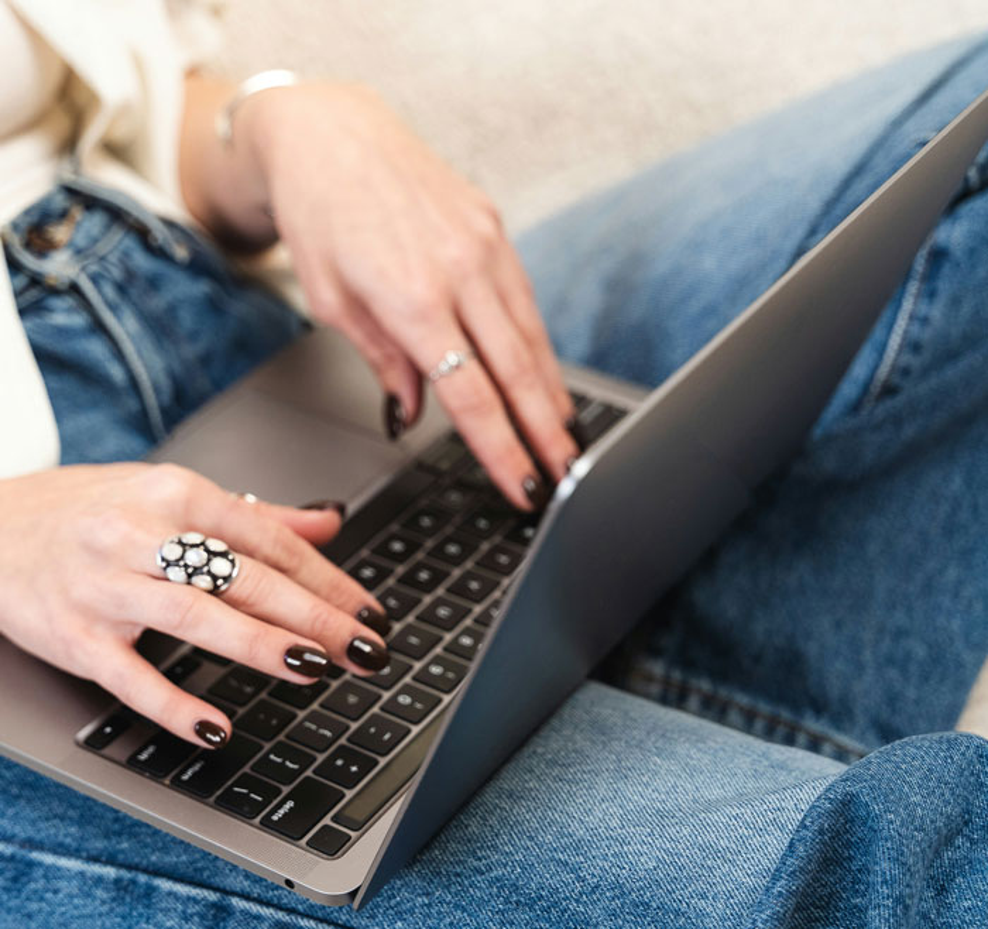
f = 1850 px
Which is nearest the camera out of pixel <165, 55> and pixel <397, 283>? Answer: Pixel <397, 283>.
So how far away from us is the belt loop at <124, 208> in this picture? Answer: 76.6cm.
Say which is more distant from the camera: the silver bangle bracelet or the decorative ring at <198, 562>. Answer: The silver bangle bracelet.
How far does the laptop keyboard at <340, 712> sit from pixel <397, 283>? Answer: 16.4cm.
